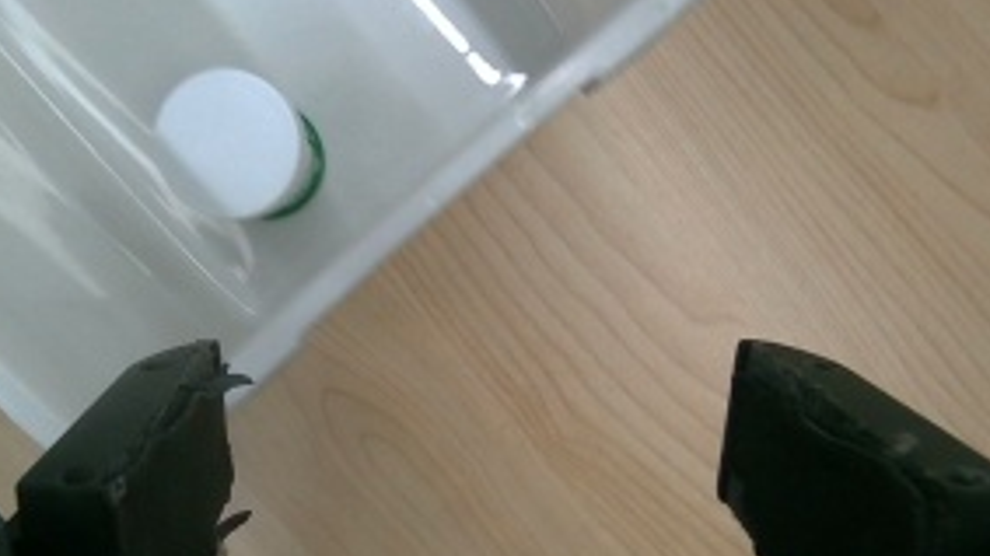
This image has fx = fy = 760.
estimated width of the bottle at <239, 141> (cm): 3
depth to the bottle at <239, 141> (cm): 21
